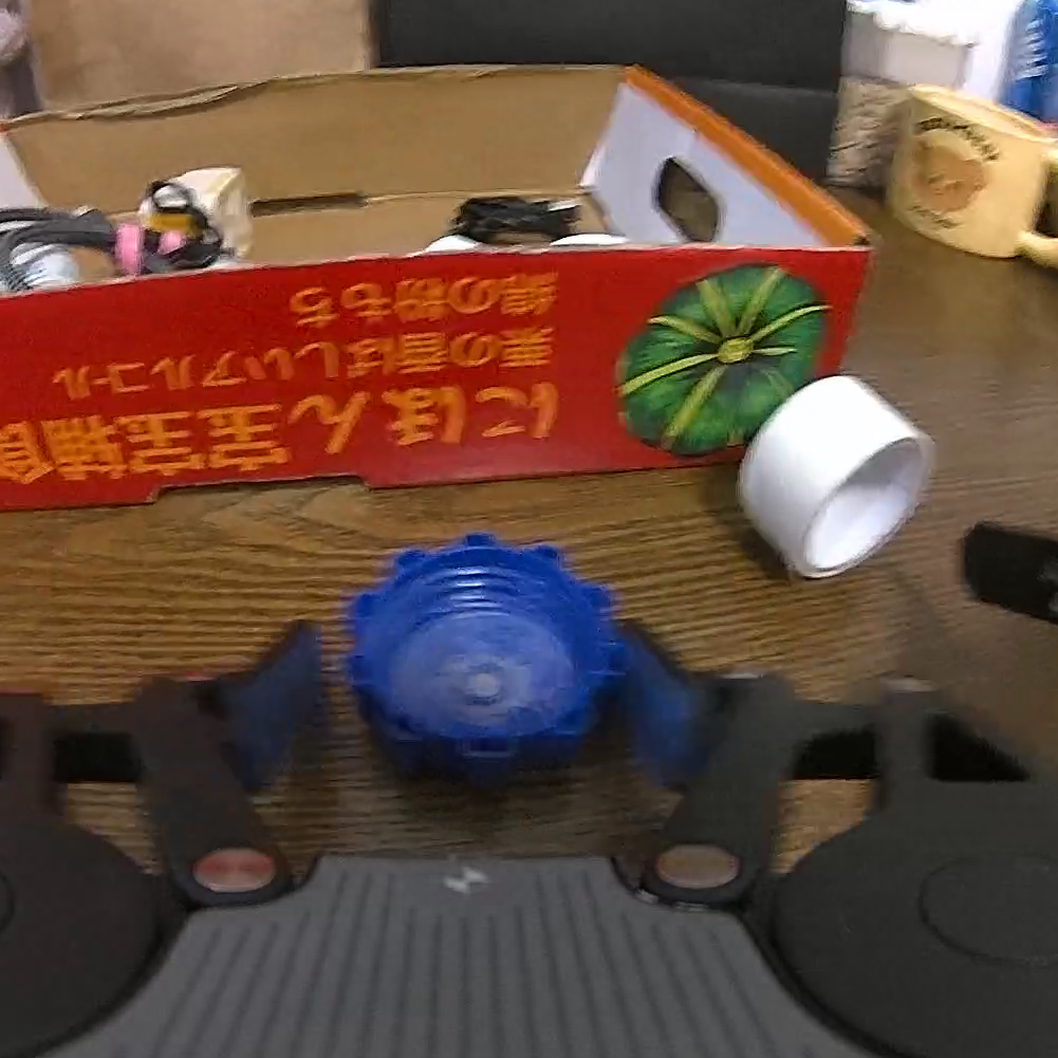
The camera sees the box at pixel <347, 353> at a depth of 181 mm.
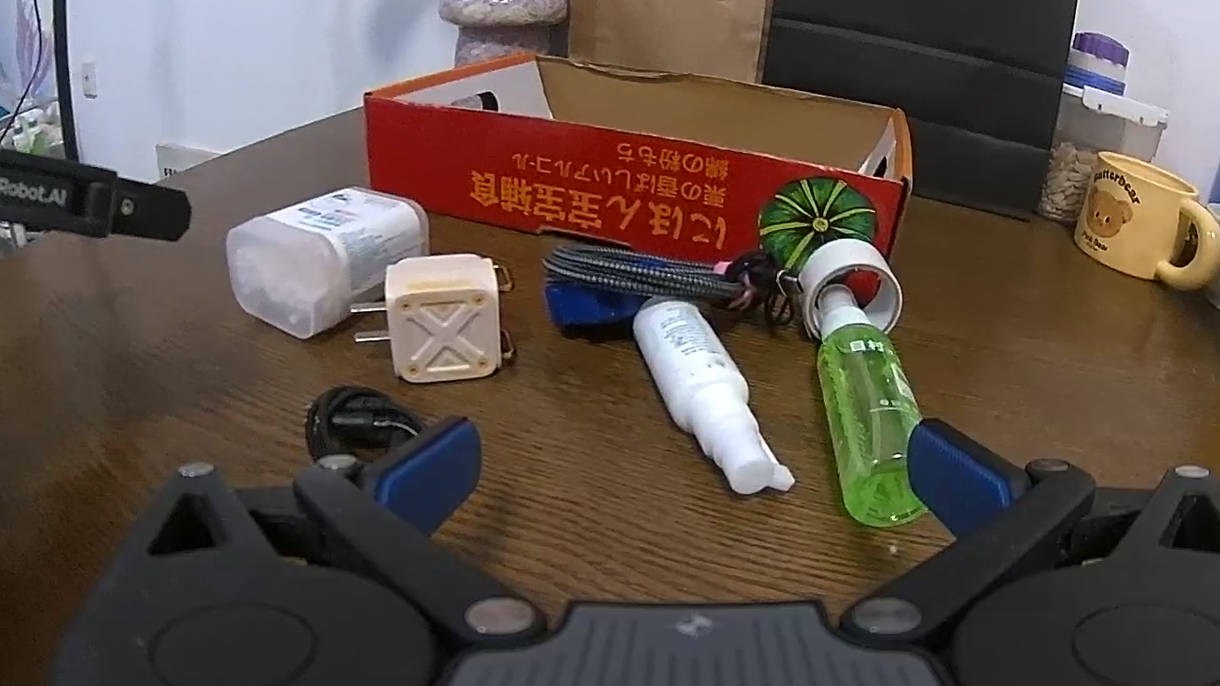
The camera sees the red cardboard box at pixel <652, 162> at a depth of 330 mm.
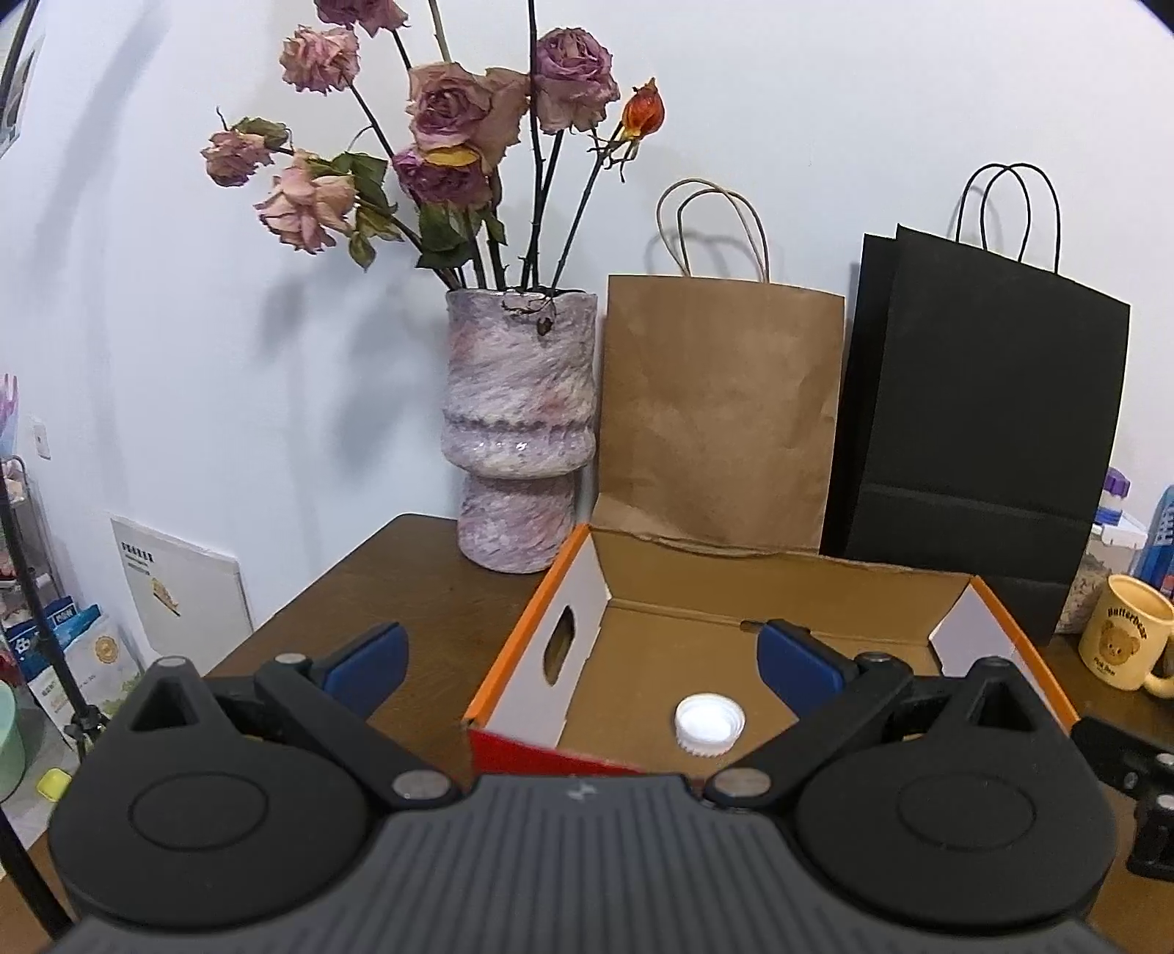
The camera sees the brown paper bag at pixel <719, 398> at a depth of 434 mm.
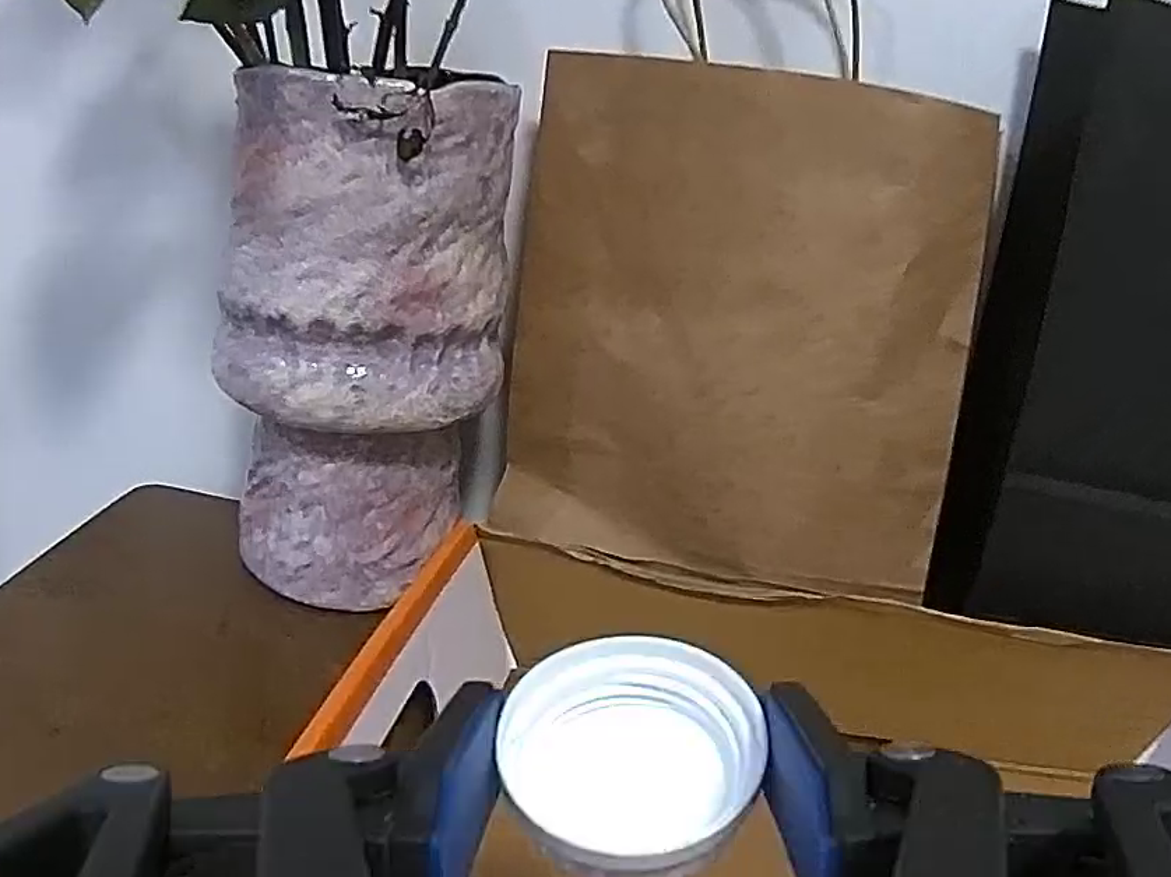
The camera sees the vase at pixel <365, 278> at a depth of 397 mm.
